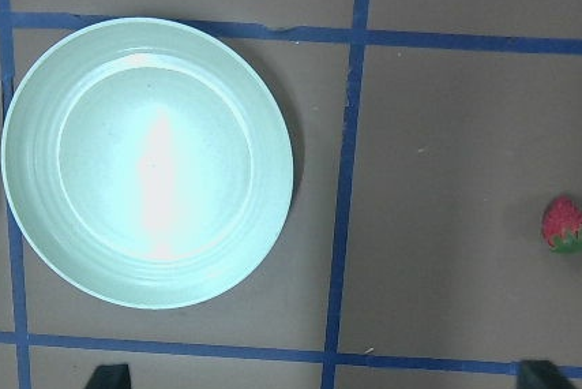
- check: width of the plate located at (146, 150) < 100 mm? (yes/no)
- No
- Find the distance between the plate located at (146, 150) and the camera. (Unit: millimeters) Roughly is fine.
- 447 mm
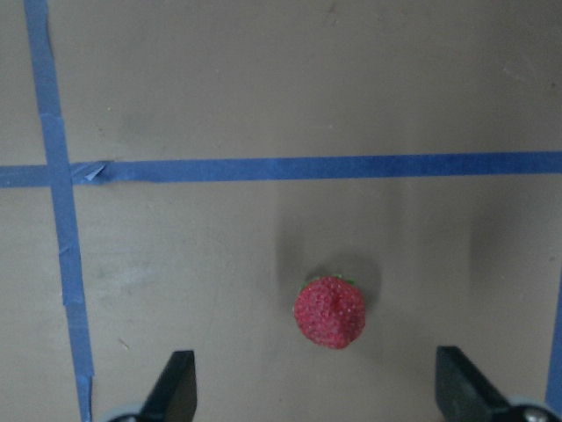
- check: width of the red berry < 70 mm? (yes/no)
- Yes
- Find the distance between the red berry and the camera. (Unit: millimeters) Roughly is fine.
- 169 mm
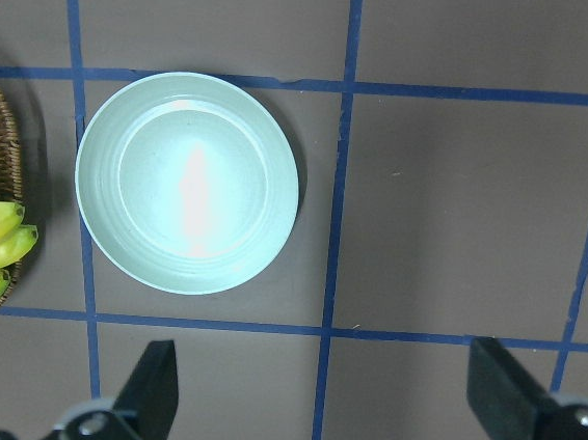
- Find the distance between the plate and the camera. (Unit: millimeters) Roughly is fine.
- 450 mm
